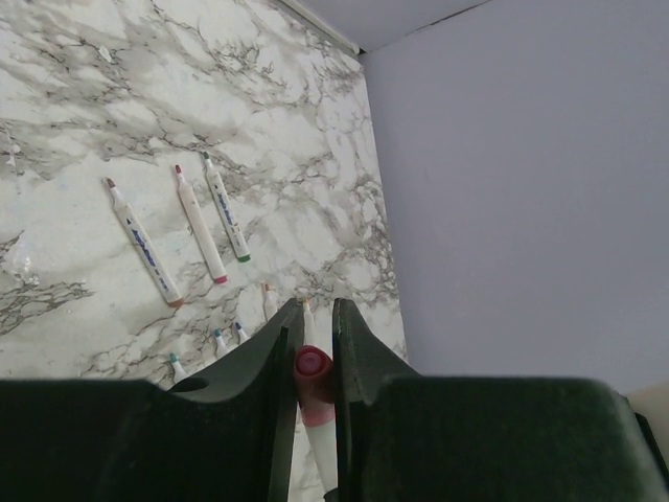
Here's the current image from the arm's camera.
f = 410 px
Of point (286, 431) and point (297, 252), is the latter farther from the camera?
a. Yes
b. No
a.
Compare the depth of point (392, 23) and point (99, 477). Which is farther?
a. point (99, 477)
b. point (392, 23)
b.
Say whether point (425, 32) sits closer to the lens than point (278, 91) does.
a. Yes
b. No
b.
need distance point (99, 477) to point (297, 252)
a. 477 mm
b. 288 mm
a.
How much distance separates the camera from point (282, 58)?
a. 530 mm
b. 143 mm
c. 276 mm
d. 1020 mm
a.
Give me the direct distance from point (282, 58) to point (278, 91).
a. 16 mm
b. 55 mm
c. 30 mm
d. 102 mm
b.
